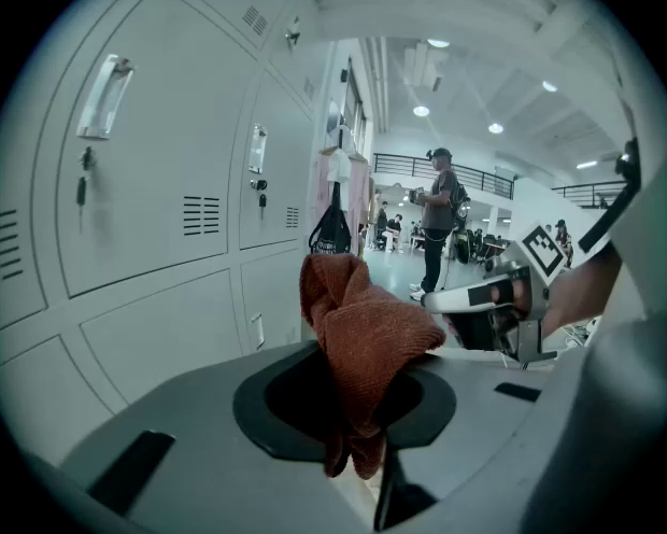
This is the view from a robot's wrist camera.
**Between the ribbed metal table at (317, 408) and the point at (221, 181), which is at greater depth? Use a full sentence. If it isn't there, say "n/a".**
n/a

